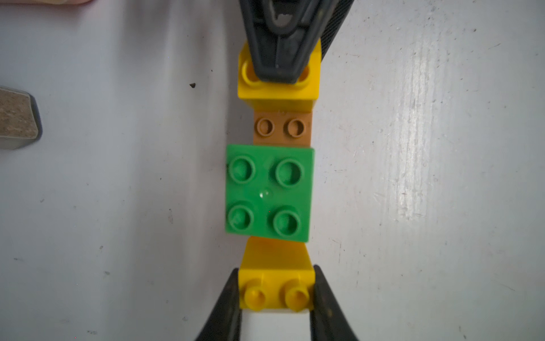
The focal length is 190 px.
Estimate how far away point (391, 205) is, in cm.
15.3
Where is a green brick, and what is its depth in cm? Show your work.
Location: (269, 173)
Opposite edges: (226, 191), (311, 195)
Apparent size = √((311 - 226)² + (195 - 191)²) = 85 px
Actual size ≈ 3.6 cm
Depth = focal length · actual size / apparent size = 190 · 3.6 / 85 = 8.0 cm
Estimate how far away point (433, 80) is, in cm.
14.7
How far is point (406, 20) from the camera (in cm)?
14.8
